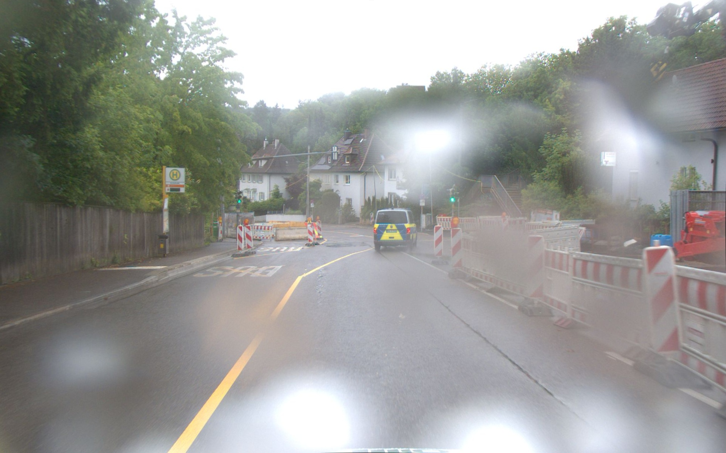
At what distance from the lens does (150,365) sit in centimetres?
652

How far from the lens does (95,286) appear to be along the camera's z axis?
13.4 m

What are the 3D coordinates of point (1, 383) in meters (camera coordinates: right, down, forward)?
(-3.55, 1.48, 5.91)

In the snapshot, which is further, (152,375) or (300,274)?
(300,274)

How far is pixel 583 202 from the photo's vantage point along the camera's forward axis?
30.5m

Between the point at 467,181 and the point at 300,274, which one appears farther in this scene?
the point at 467,181

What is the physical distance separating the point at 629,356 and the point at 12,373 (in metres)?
6.67

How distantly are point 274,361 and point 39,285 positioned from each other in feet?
29.3

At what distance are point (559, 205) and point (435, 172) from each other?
21473 millimetres

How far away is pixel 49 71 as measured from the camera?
36.8 feet

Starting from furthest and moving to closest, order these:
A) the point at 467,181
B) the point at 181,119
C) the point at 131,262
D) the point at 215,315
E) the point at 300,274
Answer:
1. the point at 467,181
2. the point at 181,119
3. the point at 131,262
4. the point at 300,274
5. the point at 215,315

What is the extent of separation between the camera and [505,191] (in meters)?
44.6

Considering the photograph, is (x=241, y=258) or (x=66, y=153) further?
(x=241, y=258)

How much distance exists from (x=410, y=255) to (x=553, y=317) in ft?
49.6

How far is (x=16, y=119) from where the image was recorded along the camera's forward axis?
12.1m

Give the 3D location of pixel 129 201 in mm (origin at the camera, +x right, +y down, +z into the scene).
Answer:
(-7649, -645, 19536)

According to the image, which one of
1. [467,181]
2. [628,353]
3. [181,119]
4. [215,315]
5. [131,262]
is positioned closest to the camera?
[628,353]

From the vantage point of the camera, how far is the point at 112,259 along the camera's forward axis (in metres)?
18.2

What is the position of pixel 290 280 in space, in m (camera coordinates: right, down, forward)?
(-2.01, 1.40, 15.62)

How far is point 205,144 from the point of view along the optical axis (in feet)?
104

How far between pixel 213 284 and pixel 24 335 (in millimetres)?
6508

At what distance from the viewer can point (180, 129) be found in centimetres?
2621

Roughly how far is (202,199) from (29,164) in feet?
57.2
